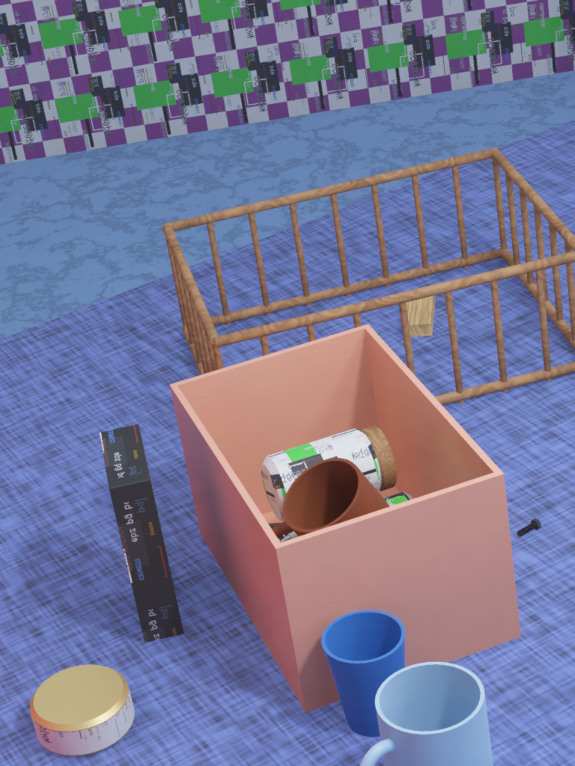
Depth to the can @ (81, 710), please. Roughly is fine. 5 feet
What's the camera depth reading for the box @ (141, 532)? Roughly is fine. 5 feet
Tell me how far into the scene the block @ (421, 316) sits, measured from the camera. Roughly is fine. 7 feet
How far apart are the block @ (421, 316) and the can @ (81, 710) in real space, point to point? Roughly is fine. 2 feet
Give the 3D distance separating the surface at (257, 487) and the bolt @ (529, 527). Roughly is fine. 1 foot
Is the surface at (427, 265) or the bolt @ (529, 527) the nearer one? The bolt @ (529, 527)
